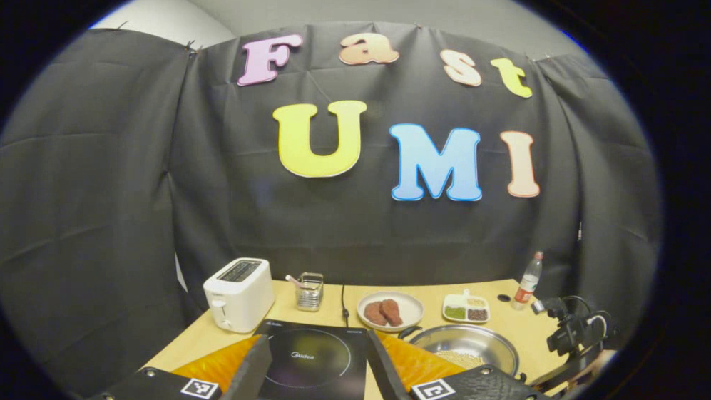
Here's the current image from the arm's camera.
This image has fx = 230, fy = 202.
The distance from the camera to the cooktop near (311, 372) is 13 inches.
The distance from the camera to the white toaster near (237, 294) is 18 inches.
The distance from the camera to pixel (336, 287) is 32 inches.
